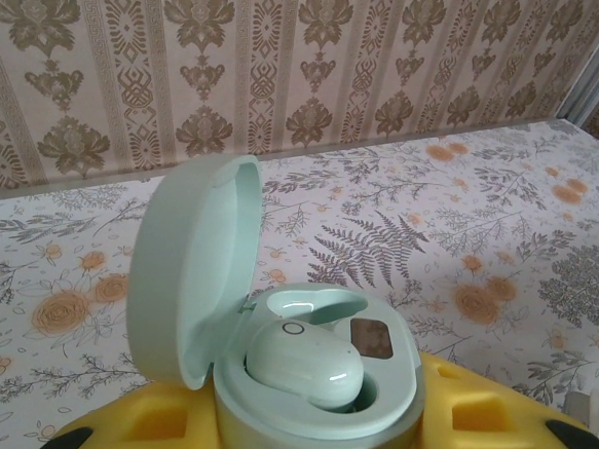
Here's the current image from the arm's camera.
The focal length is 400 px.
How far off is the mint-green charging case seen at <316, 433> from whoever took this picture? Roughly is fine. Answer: The camera is 2 in from the mint-green charging case seen at <316, 433>.
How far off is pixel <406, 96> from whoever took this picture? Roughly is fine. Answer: The camera is 23 in from pixel <406, 96>.
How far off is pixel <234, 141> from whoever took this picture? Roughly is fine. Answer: The camera is 20 in from pixel <234, 141>.
